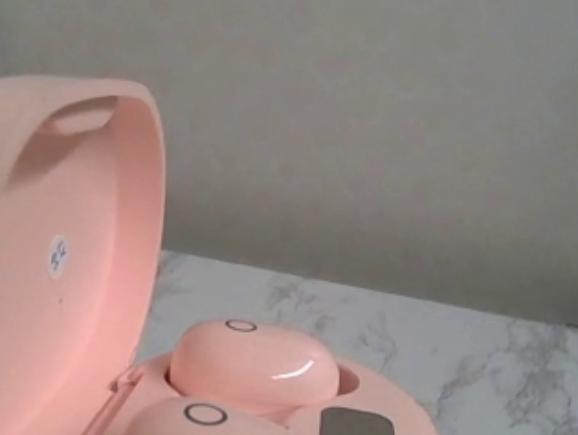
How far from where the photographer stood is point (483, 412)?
1.866 ft

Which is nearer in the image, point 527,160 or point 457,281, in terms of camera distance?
point 527,160

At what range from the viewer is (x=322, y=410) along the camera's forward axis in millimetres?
78

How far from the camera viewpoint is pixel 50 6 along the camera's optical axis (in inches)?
28.33

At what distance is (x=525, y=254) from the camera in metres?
0.729

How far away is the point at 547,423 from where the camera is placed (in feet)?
1.848

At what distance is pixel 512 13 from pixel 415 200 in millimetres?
192

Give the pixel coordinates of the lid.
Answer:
(13,312)

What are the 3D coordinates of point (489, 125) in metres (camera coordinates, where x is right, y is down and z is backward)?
(0.181, -0.082, -0.677)

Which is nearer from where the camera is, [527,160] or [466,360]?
[466,360]

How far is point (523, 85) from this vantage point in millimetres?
653

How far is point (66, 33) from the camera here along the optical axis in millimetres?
730

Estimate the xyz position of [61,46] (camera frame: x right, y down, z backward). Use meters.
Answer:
(-0.232, -0.172, -0.738)

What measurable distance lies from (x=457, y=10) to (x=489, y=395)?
0.324 metres

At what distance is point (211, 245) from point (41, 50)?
271 millimetres

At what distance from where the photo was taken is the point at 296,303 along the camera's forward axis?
2.229ft

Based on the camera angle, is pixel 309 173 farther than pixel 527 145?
Yes

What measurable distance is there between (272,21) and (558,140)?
0.280 metres
